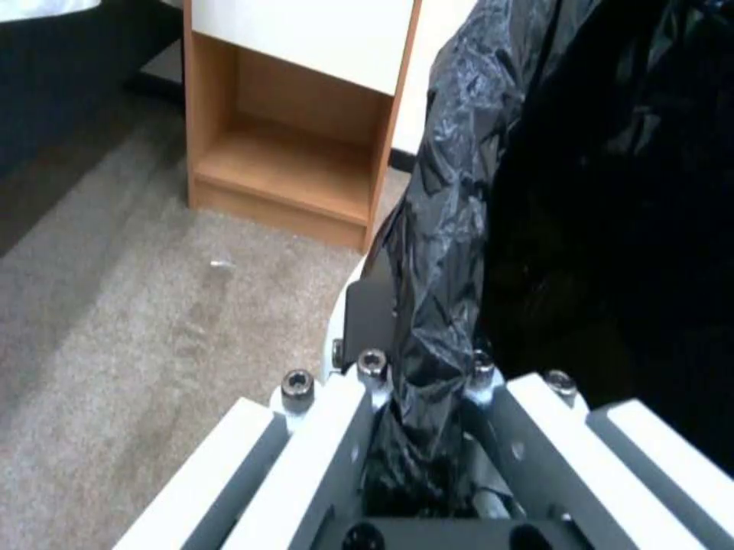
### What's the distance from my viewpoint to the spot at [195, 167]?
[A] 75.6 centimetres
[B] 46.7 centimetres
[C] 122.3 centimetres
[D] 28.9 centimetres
[A] 75.6 centimetres

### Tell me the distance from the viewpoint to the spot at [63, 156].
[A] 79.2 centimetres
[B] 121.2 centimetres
[A] 79.2 centimetres

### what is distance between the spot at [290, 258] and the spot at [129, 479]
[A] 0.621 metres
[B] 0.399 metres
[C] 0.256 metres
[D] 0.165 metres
[B] 0.399 metres

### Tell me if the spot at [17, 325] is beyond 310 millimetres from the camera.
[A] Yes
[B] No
[A] Yes

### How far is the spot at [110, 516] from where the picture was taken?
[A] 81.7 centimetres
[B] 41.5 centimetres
[B] 41.5 centimetres

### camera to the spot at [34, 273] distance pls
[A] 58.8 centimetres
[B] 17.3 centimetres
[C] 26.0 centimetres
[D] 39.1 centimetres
[A] 58.8 centimetres

